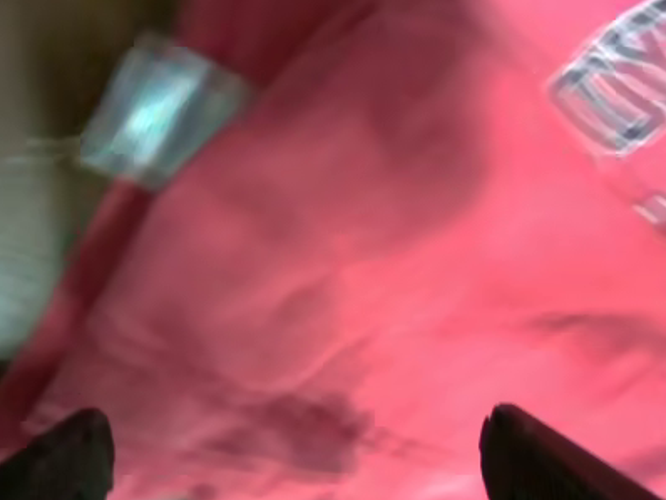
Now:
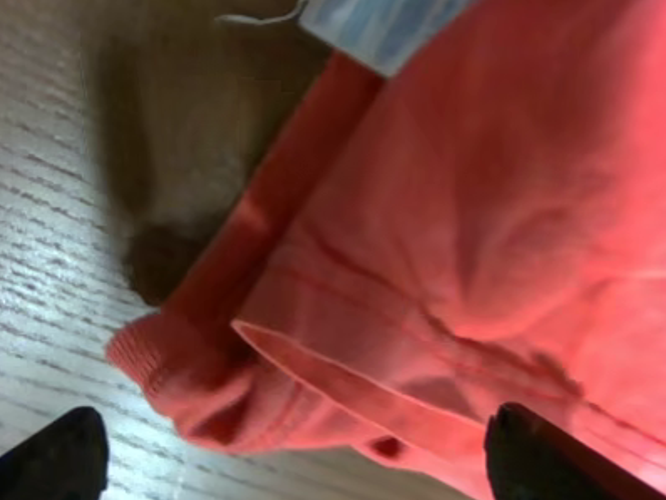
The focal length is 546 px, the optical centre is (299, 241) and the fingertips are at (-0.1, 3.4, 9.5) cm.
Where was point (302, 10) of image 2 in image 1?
[82, 146]
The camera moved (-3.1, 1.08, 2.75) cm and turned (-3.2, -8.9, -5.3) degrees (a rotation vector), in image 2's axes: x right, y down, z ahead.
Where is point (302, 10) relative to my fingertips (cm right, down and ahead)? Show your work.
Match in image 1: (82, 146)
Lens distortion: small
Without the rotation = (82, 146) rotated by (3.2, 8.9, 5.3) degrees = (184, 104)
Parallax in x = 184 - 302 = -118 px
Pixels from centre = 184 - 299 = -115 px
Depth = (focal length * move right - pixels from centre * move ahead) / parallax = (546 * (-3.1) - (-115) * 2.75) / (-118) = (-1692.6 - (-316.25)) / (-118) = -1376.35 / (-118) = 11.7 cm
Right of the camera = (x - centre x) * depth / focal length = (302 - 299) * 11.7 / 546 = 0.1 cm
Down from the camera = (y - centre y) * depth / focal length = (10 - 241) * 11.7 / 546 = -4.9 cm
Offset = (right, down, depth) - fingertips = (0.1, -4.9, 11.7) - (-0.1, 3.4, 9.5) = (0.2, -8.3, 2.2) cm
Between the fingers? no
